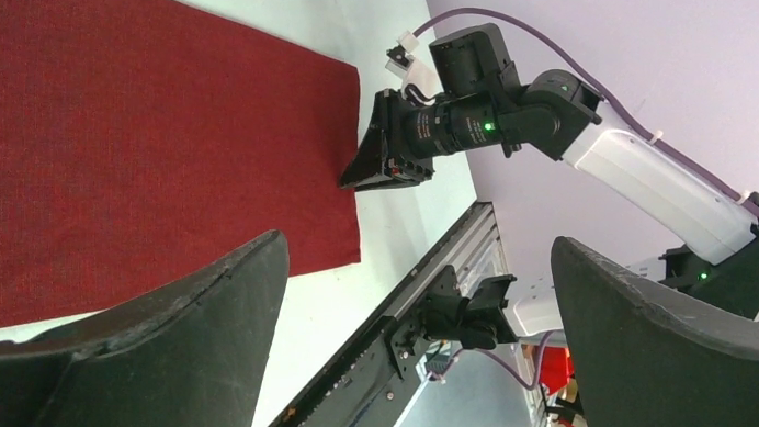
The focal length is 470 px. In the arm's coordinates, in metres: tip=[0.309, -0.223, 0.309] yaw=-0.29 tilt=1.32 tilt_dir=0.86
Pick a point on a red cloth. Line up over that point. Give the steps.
Red cloth: pixel (157, 141)
Going straight down, the gripper lands at: (36, 266)
Gap right in the picture ~ 0.067 m
Gap up in the picture ~ 0.103 m
Picture right, in the arm's axes = (cos(yaw), sin(yaw)) = (cos(-0.29), sin(-0.29)) = (0.958, -0.286)
Picture up, in the arm's axes = (-sin(yaw), cos(yaw)) = (0.286, 0.958)
Move = gap right * picture right + gap up * picture up = 0.067 * (0.958, -0.286) + 0.103 * (0.286, 0.958) = (0.094, 0.080) m
Goal = tip + move = (0.309, -0.223) + (0.094, 0.080) = (0.403, -0.143) m
Length of the move = sqrt(0.094**2 + 0.080**2) = 0.123 m
Already lined up (within 0.02 m)? 0.123 >= 0.02, so no
